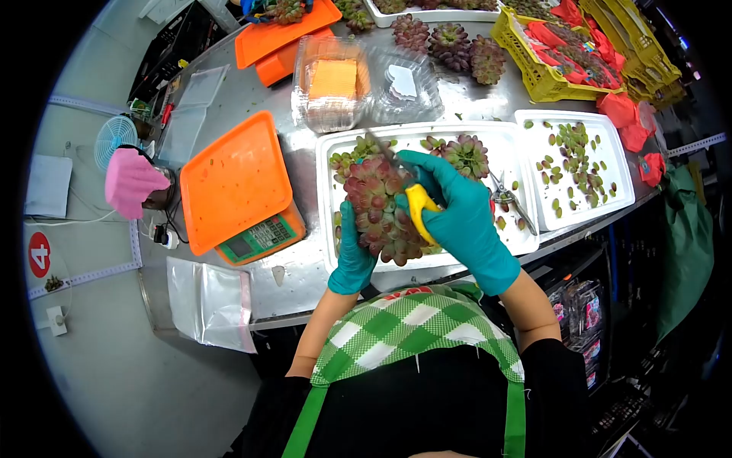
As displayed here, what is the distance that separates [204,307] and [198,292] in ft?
0.149

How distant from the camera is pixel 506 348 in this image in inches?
7.16

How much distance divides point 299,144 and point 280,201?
201 mm

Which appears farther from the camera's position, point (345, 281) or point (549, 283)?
point (549, 283)

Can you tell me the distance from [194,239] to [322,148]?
0.369 m

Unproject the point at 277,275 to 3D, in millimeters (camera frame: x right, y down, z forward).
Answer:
(-254, 97, 524)

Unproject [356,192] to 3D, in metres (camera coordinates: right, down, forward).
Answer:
(-0.028, -0.047, 0.258)

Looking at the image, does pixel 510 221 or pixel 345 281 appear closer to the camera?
pixel 345 281

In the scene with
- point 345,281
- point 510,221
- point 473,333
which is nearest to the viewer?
point 473,333

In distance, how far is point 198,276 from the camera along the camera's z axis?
513 millimetres

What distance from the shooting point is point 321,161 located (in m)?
0.463

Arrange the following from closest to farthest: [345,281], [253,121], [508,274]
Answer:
[508,274] < [345,281] < [253,121]

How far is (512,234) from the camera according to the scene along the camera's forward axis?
476 mm

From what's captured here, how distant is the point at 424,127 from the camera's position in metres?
0.452

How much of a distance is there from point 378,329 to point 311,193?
0.390 m

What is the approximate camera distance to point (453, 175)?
18.6 centimetres

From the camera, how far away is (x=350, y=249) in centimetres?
29.4

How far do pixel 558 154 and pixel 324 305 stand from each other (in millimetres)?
667

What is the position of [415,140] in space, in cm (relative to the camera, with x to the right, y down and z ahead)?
(7.4, -20.7, 48.3)

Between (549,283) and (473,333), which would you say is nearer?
(473,333)

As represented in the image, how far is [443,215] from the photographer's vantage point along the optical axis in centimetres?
20.1

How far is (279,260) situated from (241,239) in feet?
0.359

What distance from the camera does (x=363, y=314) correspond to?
0.245 metres
